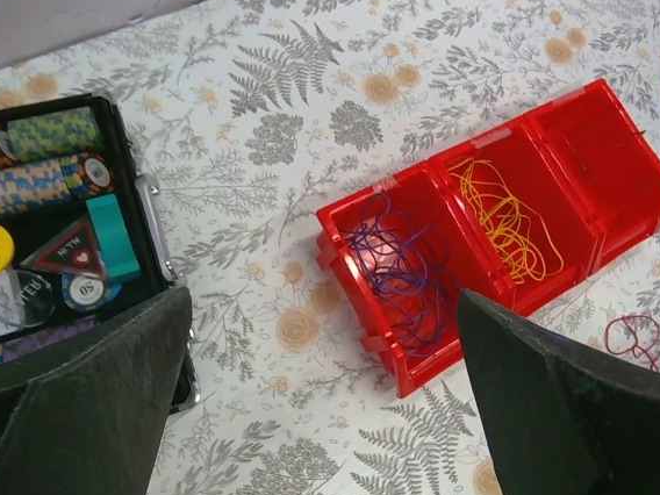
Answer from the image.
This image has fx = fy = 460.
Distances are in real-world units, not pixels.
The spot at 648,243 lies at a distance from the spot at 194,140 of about 53.7 cm.
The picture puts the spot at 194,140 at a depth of 46.3 cm.
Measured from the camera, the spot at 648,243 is 54.2 cm away.
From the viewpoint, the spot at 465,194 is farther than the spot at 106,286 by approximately 10.7 cm.
